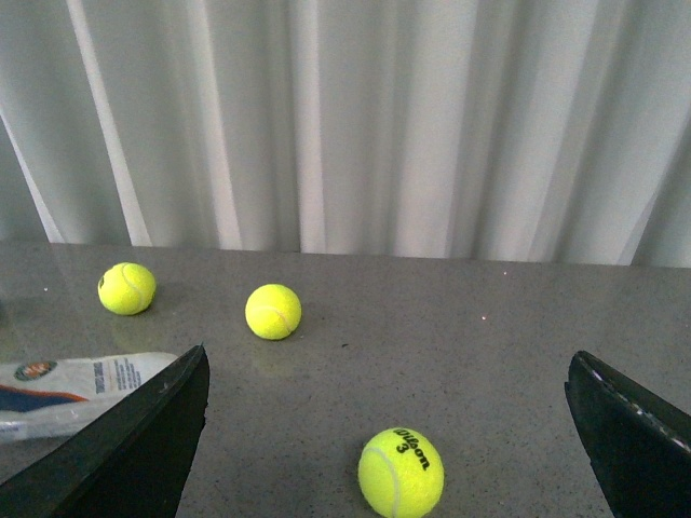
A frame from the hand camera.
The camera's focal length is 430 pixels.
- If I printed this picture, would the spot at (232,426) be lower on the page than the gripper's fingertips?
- Yes.
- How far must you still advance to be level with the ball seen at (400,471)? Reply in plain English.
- Along the gripper's pointing direction, the ball seen at (400,471) lies ahead of the fingertips by 12.1 centimeters.
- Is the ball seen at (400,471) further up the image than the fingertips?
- No.
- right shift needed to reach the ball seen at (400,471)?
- Yes.
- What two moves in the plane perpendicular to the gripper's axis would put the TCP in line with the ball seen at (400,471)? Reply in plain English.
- To line the gripper up with the ball seen at (400,471) in its own frame, it should move 3.1 centimeters right and 22.1 centimeters down.
